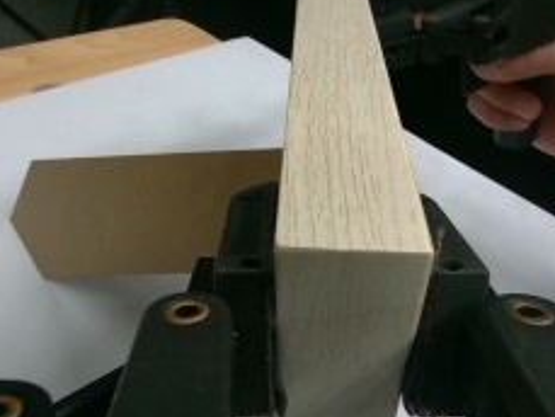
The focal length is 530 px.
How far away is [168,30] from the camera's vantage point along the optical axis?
60.0 cm

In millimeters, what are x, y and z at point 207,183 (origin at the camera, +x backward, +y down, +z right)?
(-238, -11, -32)

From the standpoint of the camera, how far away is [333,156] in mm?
86

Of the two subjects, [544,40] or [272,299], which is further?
[544,40]

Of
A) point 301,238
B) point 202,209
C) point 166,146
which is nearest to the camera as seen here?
point 301,238

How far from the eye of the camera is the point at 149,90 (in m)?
0.451

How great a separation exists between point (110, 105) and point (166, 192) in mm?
204

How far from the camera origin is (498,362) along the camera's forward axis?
2.57 inches

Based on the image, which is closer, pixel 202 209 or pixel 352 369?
pixel 352 369

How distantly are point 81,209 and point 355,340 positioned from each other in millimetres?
211

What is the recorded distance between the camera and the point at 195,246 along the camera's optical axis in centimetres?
23.9

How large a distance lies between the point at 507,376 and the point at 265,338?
3.4 centimetres

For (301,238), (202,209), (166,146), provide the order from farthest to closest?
1. (166,146)
2. (202,209)
3. (301,238)

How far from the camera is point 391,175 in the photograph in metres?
0.082

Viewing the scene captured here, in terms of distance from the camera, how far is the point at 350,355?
78mm

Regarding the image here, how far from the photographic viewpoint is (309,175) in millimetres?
82

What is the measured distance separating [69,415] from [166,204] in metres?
0.183

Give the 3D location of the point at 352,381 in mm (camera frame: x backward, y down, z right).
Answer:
(-81, 27, 12)

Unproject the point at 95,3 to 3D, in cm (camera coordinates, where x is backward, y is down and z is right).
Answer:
(-150.7, -58.5, -52.0)

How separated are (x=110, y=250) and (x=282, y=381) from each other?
0.192 meters

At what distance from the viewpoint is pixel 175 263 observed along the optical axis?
24.4 centimetres

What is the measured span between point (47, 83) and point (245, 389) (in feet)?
1.403

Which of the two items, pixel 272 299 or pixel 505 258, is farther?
pixel 505 258
